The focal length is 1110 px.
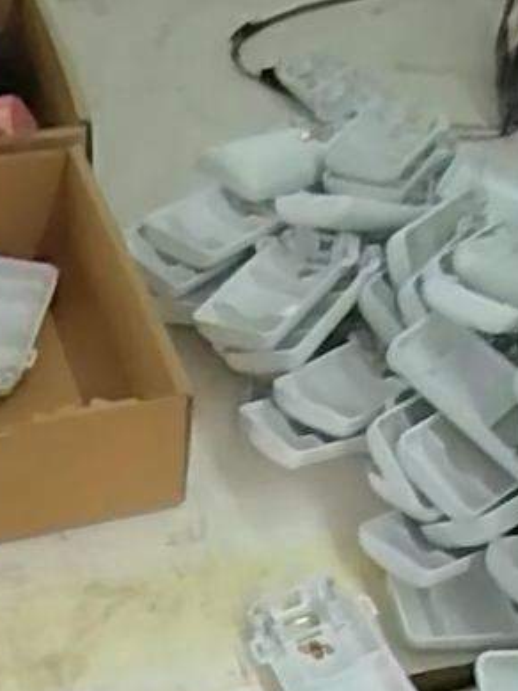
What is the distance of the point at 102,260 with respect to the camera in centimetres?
56.6

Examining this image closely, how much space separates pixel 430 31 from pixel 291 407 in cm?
42.1

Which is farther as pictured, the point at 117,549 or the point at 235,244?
the point at 235,244

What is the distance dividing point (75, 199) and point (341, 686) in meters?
0.28

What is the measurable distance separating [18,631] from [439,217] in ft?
0.93

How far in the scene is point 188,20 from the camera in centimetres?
80.3

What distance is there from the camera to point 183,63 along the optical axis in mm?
775

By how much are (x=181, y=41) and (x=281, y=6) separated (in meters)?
0.09

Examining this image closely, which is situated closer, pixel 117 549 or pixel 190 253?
pixel 117 549

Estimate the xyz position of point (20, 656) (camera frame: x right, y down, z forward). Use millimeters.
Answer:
(-96, 124, 431)

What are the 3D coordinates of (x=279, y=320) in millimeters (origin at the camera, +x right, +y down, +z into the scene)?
(9, -11, 517)

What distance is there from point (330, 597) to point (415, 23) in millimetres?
507

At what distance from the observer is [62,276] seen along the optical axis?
0.58 meters

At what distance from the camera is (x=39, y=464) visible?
17.35 inches

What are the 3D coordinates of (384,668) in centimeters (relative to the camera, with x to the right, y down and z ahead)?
(5.0, 12.7, 42.9)

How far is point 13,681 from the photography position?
42.2cm

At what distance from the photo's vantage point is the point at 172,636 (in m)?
0.45

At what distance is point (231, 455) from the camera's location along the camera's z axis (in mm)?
532

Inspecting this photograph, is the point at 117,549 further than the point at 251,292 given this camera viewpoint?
No

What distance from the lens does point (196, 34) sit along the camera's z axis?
0.79 m

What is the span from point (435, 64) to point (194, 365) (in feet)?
1.10
